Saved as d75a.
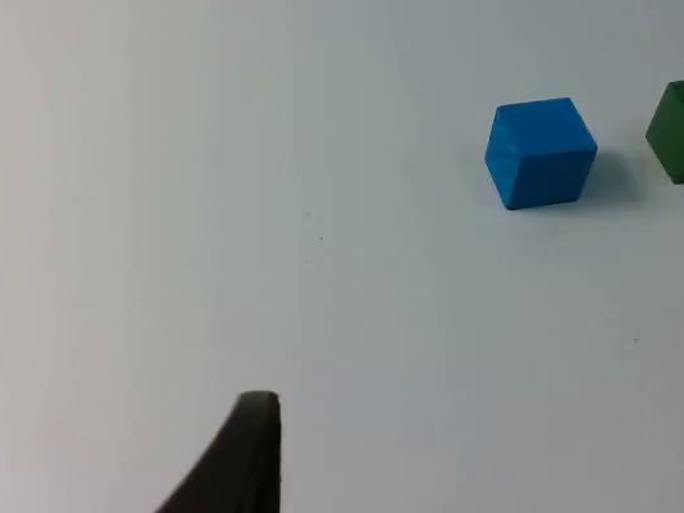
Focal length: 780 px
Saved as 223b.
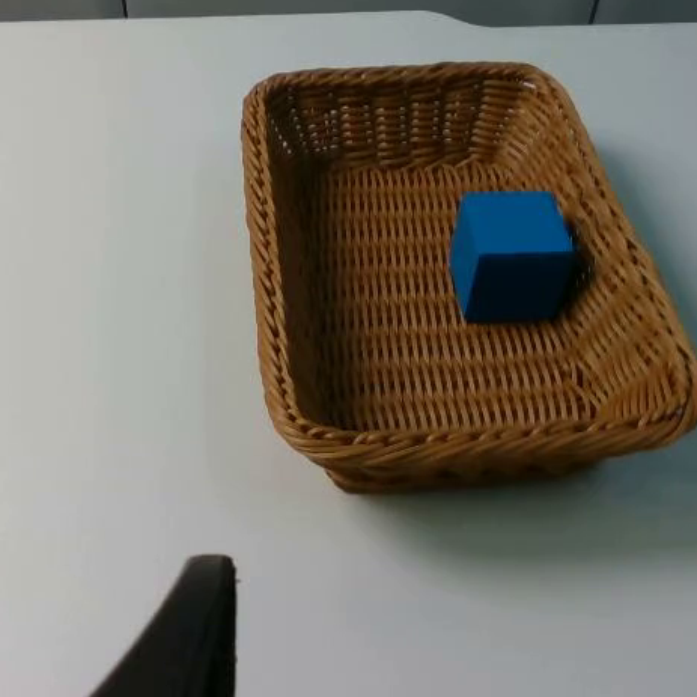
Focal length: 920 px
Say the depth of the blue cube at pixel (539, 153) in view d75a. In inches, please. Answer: 19.3 inches
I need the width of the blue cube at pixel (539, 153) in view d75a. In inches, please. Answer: 3.0 inches
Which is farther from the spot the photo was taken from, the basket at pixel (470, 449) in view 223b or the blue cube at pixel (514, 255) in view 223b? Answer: the blue cube
